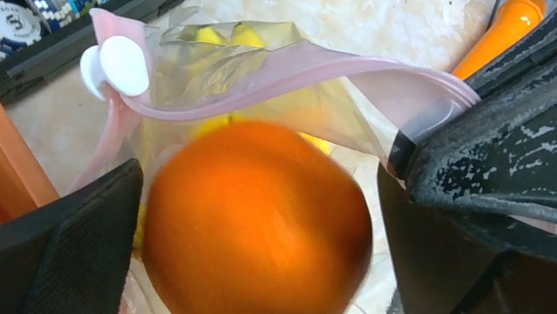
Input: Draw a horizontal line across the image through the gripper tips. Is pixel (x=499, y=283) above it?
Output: No.
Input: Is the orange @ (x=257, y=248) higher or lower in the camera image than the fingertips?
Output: The orange @ (x=257, y=248) is lower in the camera image.
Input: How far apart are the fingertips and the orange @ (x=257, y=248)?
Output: About 5 cm straight-line.
